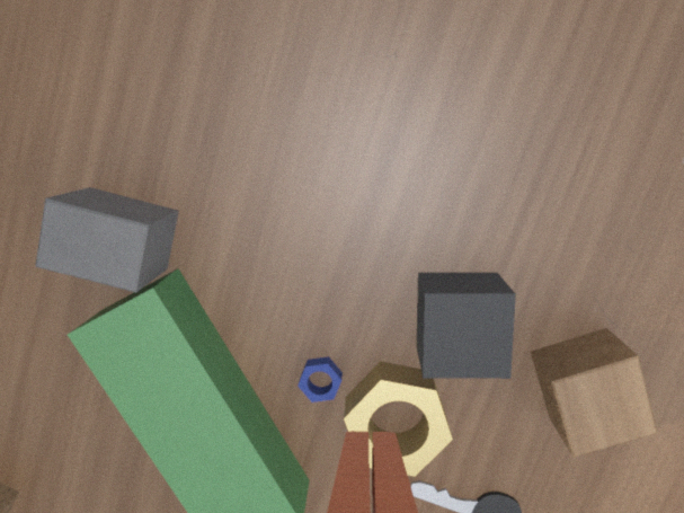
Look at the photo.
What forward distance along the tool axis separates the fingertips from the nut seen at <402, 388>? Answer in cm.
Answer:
11.0cm
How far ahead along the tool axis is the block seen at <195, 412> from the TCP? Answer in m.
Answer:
0.100m
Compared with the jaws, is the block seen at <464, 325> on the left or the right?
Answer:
Right
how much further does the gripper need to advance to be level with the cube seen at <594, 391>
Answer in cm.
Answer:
9.8cm
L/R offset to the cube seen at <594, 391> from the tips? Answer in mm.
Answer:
Right 84mm
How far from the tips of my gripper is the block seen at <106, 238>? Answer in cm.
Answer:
13.3cm
